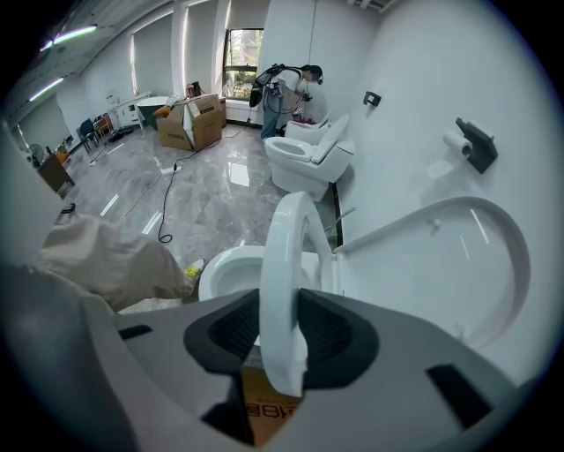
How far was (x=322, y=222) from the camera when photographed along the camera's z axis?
3.994ft

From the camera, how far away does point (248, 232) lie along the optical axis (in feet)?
3.313

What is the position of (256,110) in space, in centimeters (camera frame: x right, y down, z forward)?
(-44.0, -202.5, 192.1)

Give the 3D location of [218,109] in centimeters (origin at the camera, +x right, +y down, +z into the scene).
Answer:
(-84.0, -152.8, 132.7)

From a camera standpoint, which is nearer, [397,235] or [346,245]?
[397,235]

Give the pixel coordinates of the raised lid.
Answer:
(458, 257)

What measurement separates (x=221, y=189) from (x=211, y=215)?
1.037ft

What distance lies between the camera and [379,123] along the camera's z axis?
0.761 metres

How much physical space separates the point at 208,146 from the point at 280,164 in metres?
1.271

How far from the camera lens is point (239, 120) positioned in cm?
208.6

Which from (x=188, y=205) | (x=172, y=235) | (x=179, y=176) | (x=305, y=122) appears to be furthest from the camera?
(x=305, y=122)

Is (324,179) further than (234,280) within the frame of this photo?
Yes

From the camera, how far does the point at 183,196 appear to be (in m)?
1.063

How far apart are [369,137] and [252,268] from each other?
1.337 metres

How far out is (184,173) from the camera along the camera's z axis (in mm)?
1220

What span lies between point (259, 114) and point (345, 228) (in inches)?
94.21

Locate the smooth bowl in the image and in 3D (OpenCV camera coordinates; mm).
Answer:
(231, 266), at (-196, 163, 487)

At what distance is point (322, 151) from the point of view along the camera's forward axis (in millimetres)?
974

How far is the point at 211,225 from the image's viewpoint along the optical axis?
975 mm
